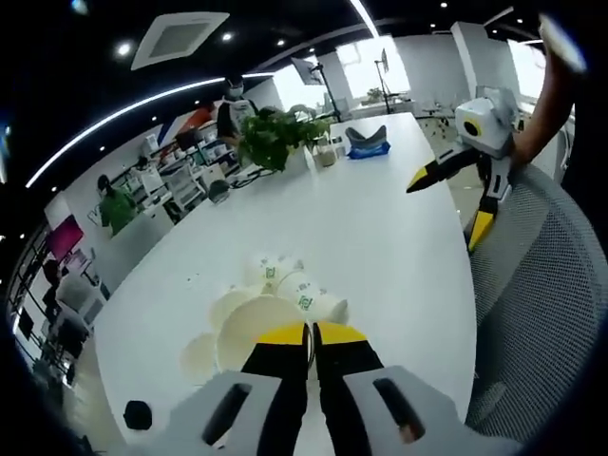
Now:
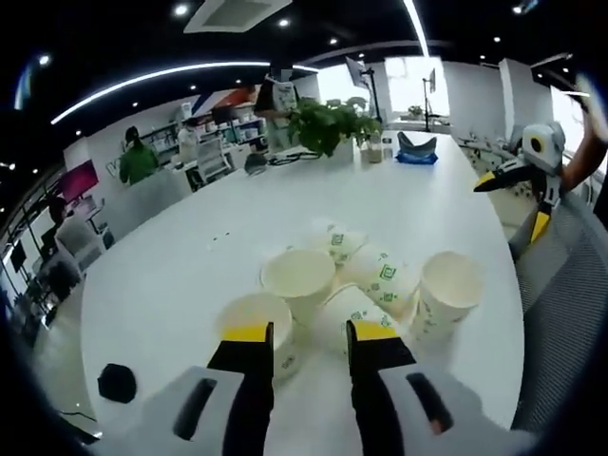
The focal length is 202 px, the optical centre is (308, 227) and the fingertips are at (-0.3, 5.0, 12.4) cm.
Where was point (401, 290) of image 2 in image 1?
[319, 316]
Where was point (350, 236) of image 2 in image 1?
[280, 267]
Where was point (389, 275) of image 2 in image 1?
[306, 306]
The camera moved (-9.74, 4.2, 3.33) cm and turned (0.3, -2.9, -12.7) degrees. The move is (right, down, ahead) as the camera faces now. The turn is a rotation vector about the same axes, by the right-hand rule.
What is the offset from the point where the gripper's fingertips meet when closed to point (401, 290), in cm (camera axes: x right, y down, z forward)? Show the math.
Same point in image 1: (319, 316)
Lens distortion: too large to triangulate
Estimated depth ~ 19.1 cm
Right of the camera ~ 9.8 cm
Down from the camera ~ 6.7 cm
Offset = (right, down, depth) - fingertips = (9.8, 6.7, 19.1) - (-0.3, 5.0, 12.4) = (10.1, 1.7, 6.7) cm
Between the fingers? no
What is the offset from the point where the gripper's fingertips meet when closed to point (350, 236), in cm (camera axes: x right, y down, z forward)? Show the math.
Same point in image 1: (280, 267)
Lens distortion: small
With the camera's turn undone = (280, 267) rotated by (-0.3, 2.9, 12.7) degrees = (282, 262)
Parallax in x = 282 - 350 = -68 px
Pixels from centre = 282 - 308 = -26 px
Depth = (focal length * move right - pixels from centre * move ahead) / parallax = (202 * (-9.74) - (-26) * 3.33) / (-68) = (-1967.48 - (-86.58)) / (-68) = -1880.9 / (-68) = 27.7 cm
Right of the camera = (x - centre x) * depth / focal length = (350 - 308) * 27.7 / 202 = 5.8 cm
Down from the camera = (y - centre y) * depth / focal length = (236 - 227) * 27.7 / 202 = 1.2 cm
Offset = (right, down, depth) - fingertips = (5.8, 1.2, 27.7) - (-0.3, 5.0, 12.4) = (6.1, -3.8, 15.3) cm
Between the fingers? no
